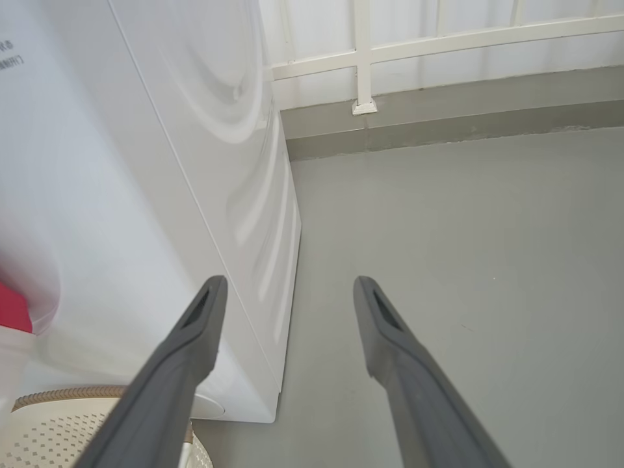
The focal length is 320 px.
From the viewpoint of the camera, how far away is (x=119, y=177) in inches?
6.29

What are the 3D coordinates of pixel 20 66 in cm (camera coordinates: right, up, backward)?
(-12.4, 7.2, -12.1)

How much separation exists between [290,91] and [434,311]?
70.7 centimetres

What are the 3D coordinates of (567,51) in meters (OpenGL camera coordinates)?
(0.651, 0.468, -0.852)

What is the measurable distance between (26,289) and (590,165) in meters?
0.912

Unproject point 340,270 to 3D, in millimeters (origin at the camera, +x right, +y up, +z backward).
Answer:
(51, -65, -588)

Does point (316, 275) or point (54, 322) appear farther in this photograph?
point (316, 275)

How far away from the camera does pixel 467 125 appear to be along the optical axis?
0.785 meters

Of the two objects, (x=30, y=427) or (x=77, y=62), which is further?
(x=30, y=427)

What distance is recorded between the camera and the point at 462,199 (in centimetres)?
65.9

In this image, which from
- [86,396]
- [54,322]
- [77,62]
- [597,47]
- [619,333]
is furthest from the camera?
[597,47]

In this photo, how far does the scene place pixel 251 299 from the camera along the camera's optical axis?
337 mm

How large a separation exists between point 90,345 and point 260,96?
0.339 metres

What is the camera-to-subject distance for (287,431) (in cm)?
41.5

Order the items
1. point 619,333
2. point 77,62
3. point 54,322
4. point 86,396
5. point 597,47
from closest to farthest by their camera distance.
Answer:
point 77,62 → point 54,322 → point 86,396 → point 619,333 → point 597,47

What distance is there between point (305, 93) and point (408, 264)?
23.47 inches

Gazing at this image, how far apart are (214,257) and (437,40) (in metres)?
0.818

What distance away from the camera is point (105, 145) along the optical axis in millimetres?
148

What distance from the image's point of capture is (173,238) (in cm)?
19.9

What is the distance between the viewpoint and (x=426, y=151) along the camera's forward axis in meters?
0.792

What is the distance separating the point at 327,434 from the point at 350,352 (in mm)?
113

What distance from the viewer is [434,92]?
0.886m

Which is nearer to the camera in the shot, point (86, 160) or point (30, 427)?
point (86, 160)
